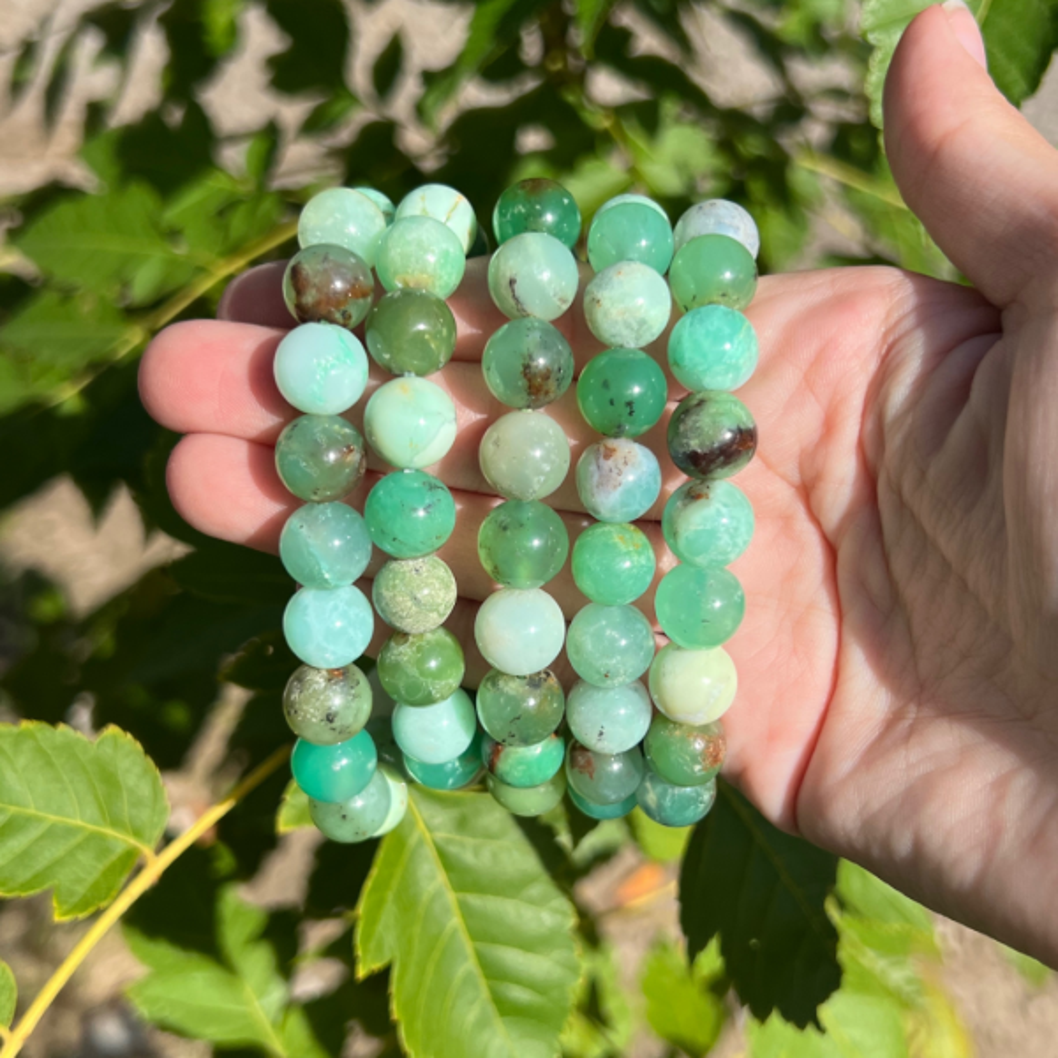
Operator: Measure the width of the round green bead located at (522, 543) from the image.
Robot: approx. 0.4 in
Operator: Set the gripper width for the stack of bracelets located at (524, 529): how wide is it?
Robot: approx. 2.1 in
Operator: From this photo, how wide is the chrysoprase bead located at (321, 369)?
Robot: approx. 0.4 in
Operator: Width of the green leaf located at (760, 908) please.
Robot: approx. 0.8 in
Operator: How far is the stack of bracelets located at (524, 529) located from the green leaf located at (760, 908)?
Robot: approx. 2.3 in
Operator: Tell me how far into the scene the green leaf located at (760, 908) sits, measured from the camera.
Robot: approx. 7.4 in
